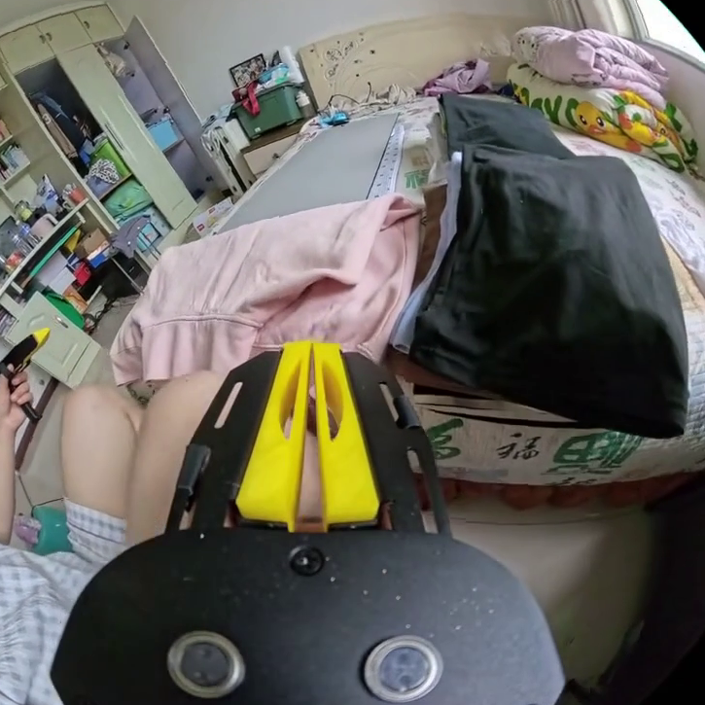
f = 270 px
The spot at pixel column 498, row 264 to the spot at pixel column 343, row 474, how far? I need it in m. 0.229 m
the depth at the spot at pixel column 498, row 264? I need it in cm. 22.0 cm
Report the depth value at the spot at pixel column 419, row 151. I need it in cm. 60.5 cm
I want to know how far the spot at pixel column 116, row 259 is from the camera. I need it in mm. 1213 mm
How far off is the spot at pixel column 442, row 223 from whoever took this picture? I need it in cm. 33.9 cm
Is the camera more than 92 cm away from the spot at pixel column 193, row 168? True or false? True
